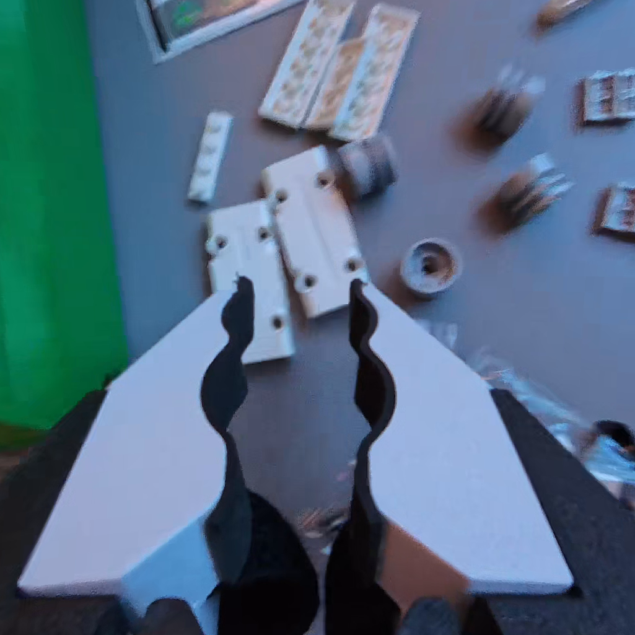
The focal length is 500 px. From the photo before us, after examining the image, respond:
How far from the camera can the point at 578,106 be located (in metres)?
0.18

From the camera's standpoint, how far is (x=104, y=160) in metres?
0.20

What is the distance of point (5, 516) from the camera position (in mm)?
69

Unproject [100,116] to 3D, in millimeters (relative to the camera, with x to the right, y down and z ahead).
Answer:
(-85, -78, 198)

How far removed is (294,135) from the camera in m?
0.19

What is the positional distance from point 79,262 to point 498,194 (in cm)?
14.1

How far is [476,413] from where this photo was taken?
90 mm

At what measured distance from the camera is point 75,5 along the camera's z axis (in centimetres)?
19.1

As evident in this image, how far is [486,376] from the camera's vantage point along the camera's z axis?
0.17 m

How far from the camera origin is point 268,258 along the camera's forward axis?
0.18m

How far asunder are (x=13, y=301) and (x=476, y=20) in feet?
0.58

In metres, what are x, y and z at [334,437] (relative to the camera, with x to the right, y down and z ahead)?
(0.006, 0.043, 0.176)

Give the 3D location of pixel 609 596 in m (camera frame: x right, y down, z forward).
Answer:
(0.036, 0.035, 0.061)

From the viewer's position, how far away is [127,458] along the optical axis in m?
0.08
